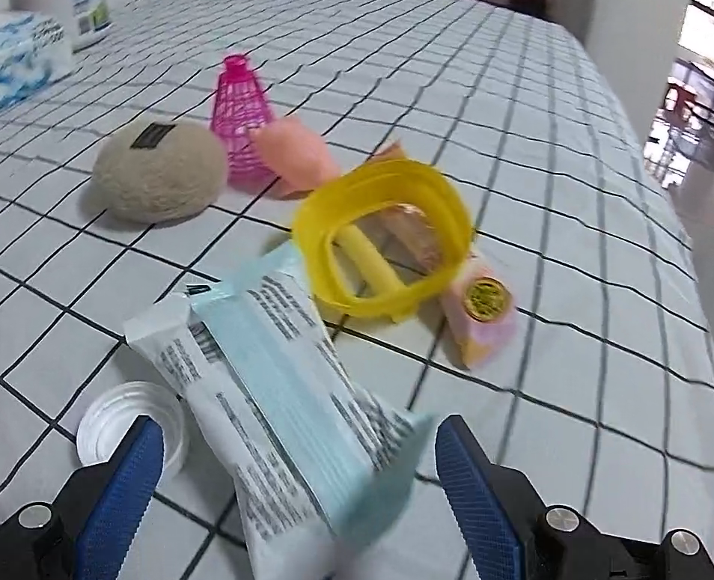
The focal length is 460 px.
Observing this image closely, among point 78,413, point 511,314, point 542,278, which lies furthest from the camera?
point 542,278

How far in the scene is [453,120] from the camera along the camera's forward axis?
0.342m

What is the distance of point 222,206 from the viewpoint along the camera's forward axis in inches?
9.51

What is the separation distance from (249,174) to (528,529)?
0.236m

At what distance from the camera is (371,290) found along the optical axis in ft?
0.666

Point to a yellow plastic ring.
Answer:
[387,233]

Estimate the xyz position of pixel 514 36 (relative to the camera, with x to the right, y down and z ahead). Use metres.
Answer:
(0.260, -0.401, 0.622)

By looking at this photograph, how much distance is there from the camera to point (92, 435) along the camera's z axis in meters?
0.138

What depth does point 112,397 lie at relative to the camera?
149 mm

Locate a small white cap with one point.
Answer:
(116, 414)

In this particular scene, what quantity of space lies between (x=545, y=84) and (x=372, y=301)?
0.419 metres

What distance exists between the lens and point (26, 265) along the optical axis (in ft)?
0.658

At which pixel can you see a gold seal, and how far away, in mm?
[480,316], 179 mm

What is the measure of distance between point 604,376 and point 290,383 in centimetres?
14.2

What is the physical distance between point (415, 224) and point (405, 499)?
0.402 feet

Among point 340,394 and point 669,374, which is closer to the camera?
point 340,394

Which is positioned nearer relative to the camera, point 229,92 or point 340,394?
point 340,394

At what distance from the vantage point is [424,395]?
0.560ft

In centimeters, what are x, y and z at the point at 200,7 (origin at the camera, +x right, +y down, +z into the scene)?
(-24.9, -48.9, 64.7)

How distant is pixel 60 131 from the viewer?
31.2 centimetres
